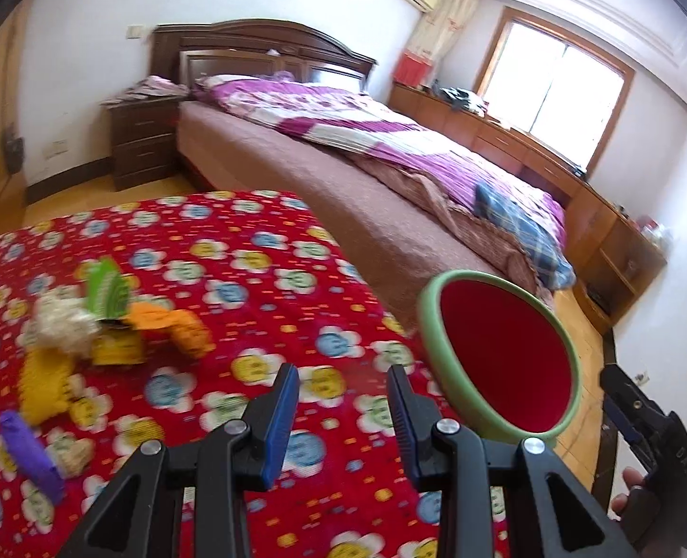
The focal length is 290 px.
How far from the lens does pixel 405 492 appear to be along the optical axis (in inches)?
6.46

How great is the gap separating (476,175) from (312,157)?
0.803 m

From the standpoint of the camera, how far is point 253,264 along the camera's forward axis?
0.304m

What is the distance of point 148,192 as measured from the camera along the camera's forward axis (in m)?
1.332

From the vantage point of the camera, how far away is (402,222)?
2.371 feet

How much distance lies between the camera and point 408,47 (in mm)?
2503

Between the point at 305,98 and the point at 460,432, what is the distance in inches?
76.90

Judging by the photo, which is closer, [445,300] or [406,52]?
[445,300]

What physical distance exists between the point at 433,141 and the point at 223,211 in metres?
1.640

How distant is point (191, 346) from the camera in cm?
17.9

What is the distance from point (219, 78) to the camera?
1.268 metres

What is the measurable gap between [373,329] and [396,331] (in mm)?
25

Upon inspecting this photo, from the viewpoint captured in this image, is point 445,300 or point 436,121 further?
point 436,121

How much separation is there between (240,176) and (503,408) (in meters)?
1.074

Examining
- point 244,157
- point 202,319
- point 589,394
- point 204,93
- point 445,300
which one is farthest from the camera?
point 204,93

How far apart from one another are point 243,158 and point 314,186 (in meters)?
0.375

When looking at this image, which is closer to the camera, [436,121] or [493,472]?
[493,472]

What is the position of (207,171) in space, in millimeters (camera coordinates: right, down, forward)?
(-633, -509, 1203)

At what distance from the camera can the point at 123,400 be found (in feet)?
0.515

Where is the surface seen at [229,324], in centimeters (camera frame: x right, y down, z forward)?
(-9.9, 3.9, 23.9)

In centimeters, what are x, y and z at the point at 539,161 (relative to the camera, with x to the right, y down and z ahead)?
(184.4, -115.0, 216.4)

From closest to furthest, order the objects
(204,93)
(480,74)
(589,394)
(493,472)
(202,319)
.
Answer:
(493,472) → (202,319) → (589,394) → (204,93) → (480,74)

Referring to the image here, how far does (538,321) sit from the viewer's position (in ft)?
1.171
